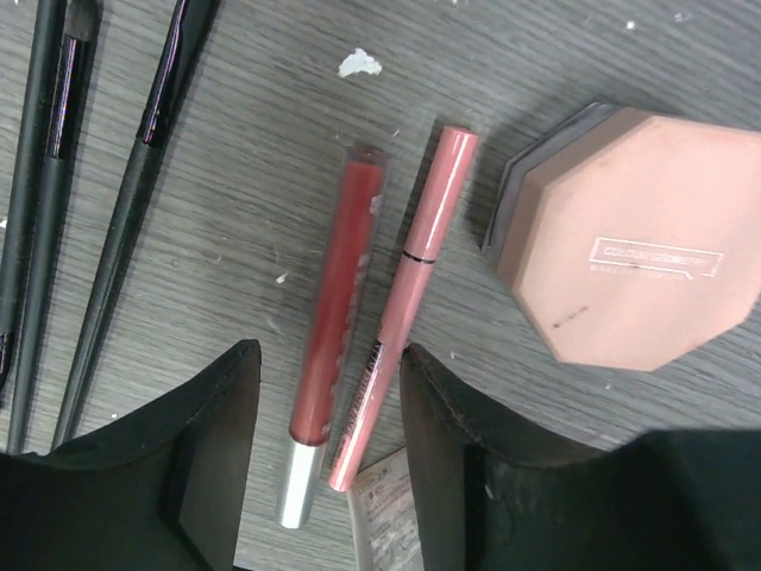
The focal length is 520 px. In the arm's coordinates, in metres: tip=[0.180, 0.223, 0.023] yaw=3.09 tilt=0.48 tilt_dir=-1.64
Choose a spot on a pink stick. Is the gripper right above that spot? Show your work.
Pink stick: at (408, 286)
Going straight down, the gripper lands at: (327, 348)
Offset right in the picture ≈ 0.023 m
Offset up in the picture ≈ 0.019 m
Picture right, in the arm's axes = (cos(yaw), sin(yaw)) = (cos(3.09), sin(3.09)) = (-0.999, 0.052)
Picture up, in the arm's axes = (-sin(yaw), cos(yaw)) = (-0.052, -0.999)
Move = offset right × picture right + offset up × picture up = 0.023 × (-0.999, 0.052) + 0.019 × (-0.052, -0.999) = (-0.024, -0.018) m
New position = tip + move = (0.180, 0.223) + (-0.024, -0.018) = (0.156, 0.205) m
Length of the move = √((-0.024)² + (-0.018)²) = 0.030 m
Lined up (within 0.02 m)? 0.030 ≥ 0.02, so no
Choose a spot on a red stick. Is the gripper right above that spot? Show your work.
Red stick: at (333, 303)
Going straight down, the gripper lands at: (327, 348)
Offset right in the picture ≈ 0.001 m
Offset up in the picture ≈ 0.015 m
Picture right, in the arm's axes = (cos(yaw), sin(yaw)) = (cos(3.09), sin(3.09)) = (-0.999, 0.052)
Picture up, in the arm's axes = (-sin(yaw), cos(yaw)) = (-0.052, -0.999)
Move = offset right × picture right + offset up × picture up = 0.001 × (-0.999, 0.052) + 0.015 × (-0.052, -0.999) = (-0.002, -0.015) m
New position = tip + move = (0.180, 0.223) + (-0.002, -0.015) = (0.178, 0.208) m
Length of the move = √((-0.002)² + (-0.015)²) = 0.015 m
Lined up (within 0.02 m)? 0.015 < 0.02, so yes
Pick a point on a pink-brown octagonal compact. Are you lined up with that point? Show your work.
Pink-brown octagonal compact: at (648, 232)
Going straight down, the gripper lands at: (327, 348)
Offset right in the picture ≈ 0.075 m
Offset up in the picture ≈ 0.042 m
Picture right, in the arm's axes = (cos(yaw), sin(yaw)) = (cos(3.09), sin(3.09)) = (-0.999, 0.052)
Picture up, in the arm's axes = (-sin(yaw), cos(yaw)) = (-0.052, -0.999)
Move = offset right × picture right + offset up × picture up = 0.075 × (-0.999, 0.052) + 0.042 × (-0.052, -0.999) = (-0.077, -0.038) m
New position = tip + move = (0.180, 0.223) + (-0.077, -0.038) = (0.103, 0.185) m
Length of the move = √((-0.077)² + (-0.038)²) = 0.086 m
Lined up (within 0.02 m)? 0.086 ≥ 0.02, so no
